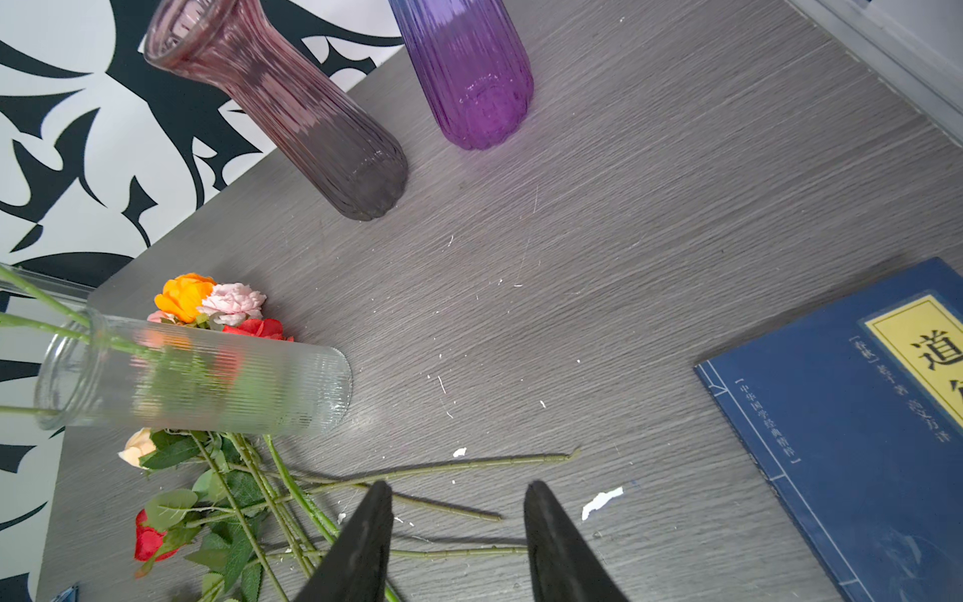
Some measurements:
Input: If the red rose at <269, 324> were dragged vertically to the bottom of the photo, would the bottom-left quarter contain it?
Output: yes
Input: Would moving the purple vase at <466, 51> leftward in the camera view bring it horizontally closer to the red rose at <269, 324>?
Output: yes
